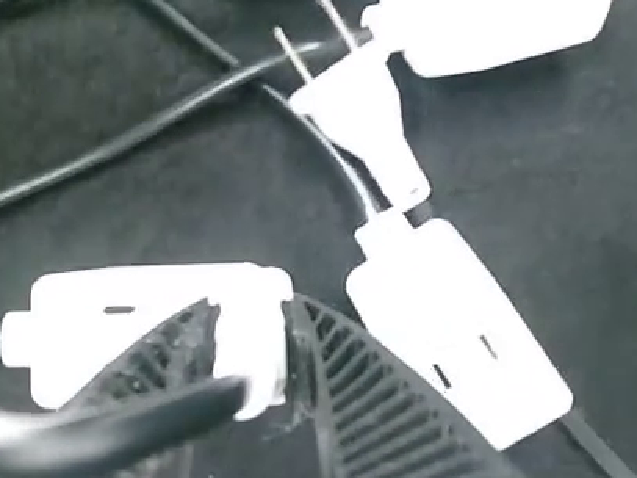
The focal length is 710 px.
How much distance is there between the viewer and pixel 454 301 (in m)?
0.156

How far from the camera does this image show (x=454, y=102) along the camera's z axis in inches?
7.14

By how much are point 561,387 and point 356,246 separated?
56 mm

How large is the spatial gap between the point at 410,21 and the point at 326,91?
0.025 metres

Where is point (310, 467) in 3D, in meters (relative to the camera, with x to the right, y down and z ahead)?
(-0.002, 0.054, 0.172)

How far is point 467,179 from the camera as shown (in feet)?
0.595

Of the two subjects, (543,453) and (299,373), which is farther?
(543,453)

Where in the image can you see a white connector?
(121, 320)

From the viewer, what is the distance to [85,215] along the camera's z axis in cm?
16.4

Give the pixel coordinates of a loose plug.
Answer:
(354, 101)

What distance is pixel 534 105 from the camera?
0.608 ft

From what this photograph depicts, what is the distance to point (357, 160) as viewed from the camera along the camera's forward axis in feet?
0.566

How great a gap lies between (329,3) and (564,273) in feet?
0.297

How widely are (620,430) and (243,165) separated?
0.383 feet

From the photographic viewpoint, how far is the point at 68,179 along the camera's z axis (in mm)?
164

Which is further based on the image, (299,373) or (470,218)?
(470,218)

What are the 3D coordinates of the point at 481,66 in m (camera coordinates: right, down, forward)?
(0.039, -0.041, 0.171)

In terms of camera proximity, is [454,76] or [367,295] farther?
[454,76]

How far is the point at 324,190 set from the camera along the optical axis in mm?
174
